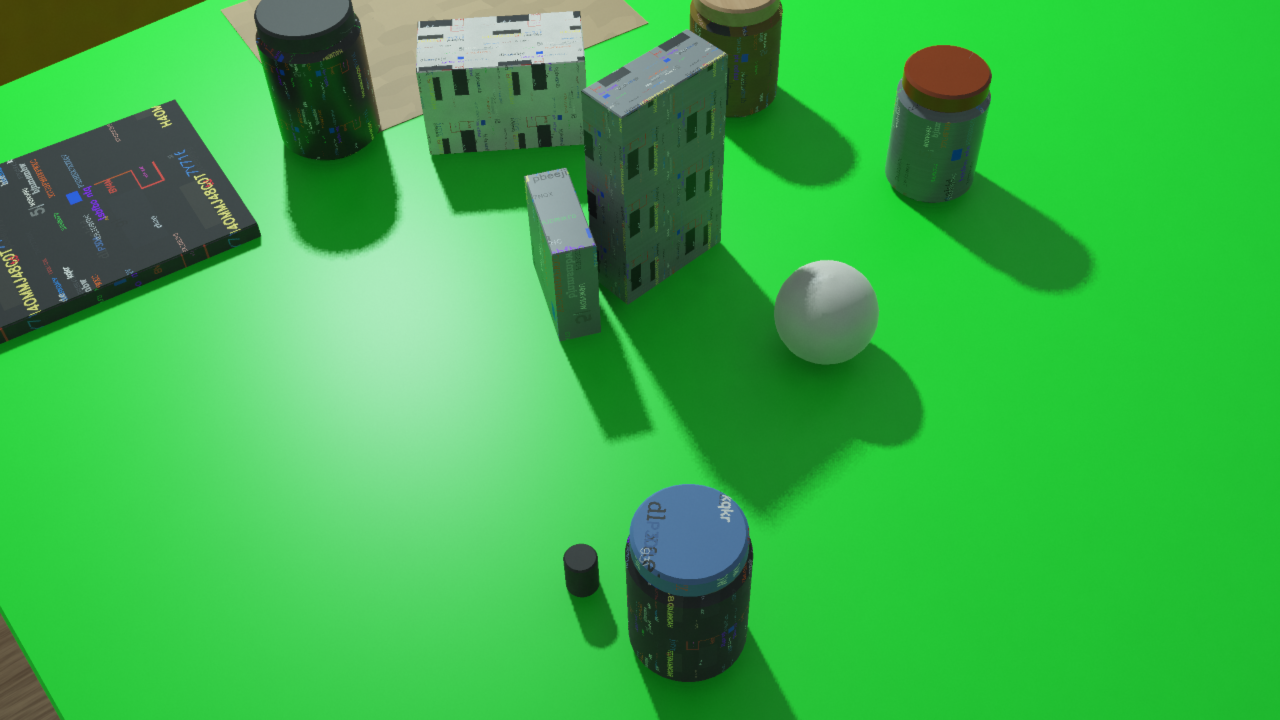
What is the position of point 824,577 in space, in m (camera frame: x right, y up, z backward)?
(0.106, -0.125, -0.810)

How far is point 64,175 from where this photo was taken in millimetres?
1027

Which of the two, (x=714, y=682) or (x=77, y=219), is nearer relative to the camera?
(x=714, y=682)

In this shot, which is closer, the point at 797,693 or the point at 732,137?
the point at 797,693

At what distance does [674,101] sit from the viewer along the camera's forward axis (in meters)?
0.856

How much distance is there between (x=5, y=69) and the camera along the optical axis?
56.61 inches

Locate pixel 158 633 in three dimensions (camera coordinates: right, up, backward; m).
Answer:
(-0.272, -0.154, -0.793)

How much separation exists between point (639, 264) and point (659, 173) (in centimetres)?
7.1

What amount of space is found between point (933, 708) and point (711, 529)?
0.165 metres

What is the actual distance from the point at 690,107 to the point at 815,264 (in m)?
0.126

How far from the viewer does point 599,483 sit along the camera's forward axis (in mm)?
855

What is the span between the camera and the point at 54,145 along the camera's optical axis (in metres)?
1.050

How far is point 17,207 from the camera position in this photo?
100.6 cm

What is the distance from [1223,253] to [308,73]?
0.650 meters

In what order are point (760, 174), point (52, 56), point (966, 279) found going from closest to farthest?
point (966, 279)
point (760, 174)
point (52, 56)

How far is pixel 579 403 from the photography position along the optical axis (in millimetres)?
897

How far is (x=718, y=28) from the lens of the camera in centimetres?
101.6
